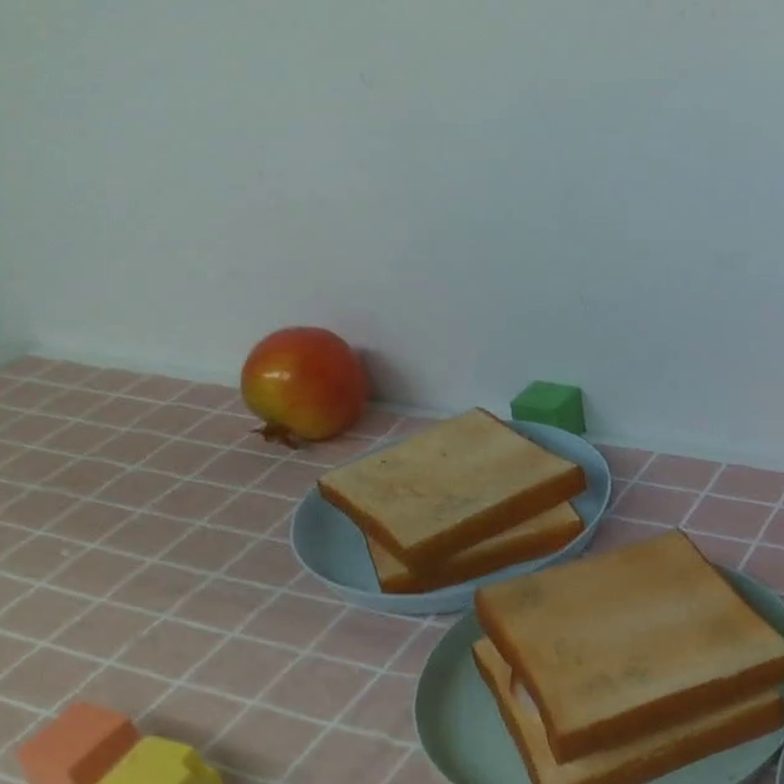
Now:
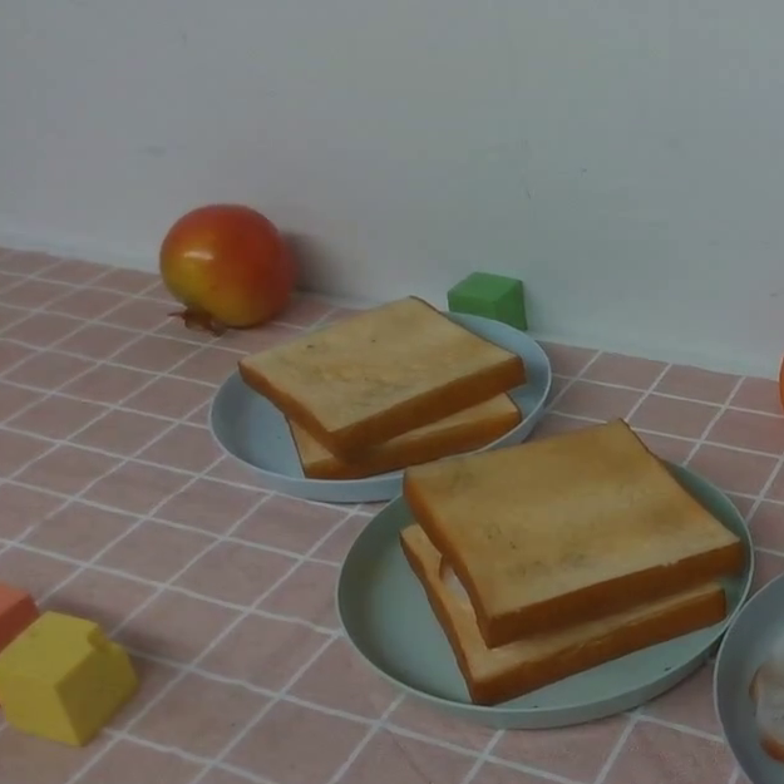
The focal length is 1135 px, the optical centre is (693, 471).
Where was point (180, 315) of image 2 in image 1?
[259, 431]
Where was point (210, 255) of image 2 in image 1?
[288, 375]
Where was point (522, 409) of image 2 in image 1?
[584, 517]
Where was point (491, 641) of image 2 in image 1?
[560, 757]
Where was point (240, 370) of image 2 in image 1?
[318, 487]
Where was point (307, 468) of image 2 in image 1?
[383, 582]
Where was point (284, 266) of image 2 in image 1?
[356, 380]
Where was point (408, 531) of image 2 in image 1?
[479, 644]
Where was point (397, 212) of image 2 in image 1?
[460, 327]
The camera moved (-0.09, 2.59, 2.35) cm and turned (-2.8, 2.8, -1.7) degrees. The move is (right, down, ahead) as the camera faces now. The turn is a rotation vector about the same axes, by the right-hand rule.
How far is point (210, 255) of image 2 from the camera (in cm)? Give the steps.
Match in image 1: (288, 375)
Lens distortion: small
With the camera's turn undone = (288, 375) rotated by (2.8, -2.8, 1.7) degrees = (226, 303)
Disparity in y = 303 − 255 = 48 px
Pixels from centre = 303 − 471 = -168 px
Depth = (focal length × move down − pixels from centre × move ahead) / disparity = (1135 × 2.59 − (-168) × 2.35) / 48 = (2939.65 − (-394.8)) / 48 = 3334.45 / 48 = 69.5 cm
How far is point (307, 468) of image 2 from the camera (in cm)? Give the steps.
Match in image 1: (383, 582)
Lens distortion: small
With the camera's turn undone = (383, 582) rotated by (2.8, -2.8, 1.7) degrees = (321, 517)
Disparity in y = 517 − 468 = 49 px
Pixels from centre = 517 − 471 = 46 px
Depth = (focal length × move down − pixels from centre × move ahead) / disparity = (1135 × 2.59 − 46 × 2.35) / 49 = (2939.65 − 108.1) / 49 = 2831.55 / 49 = 57.8 cm
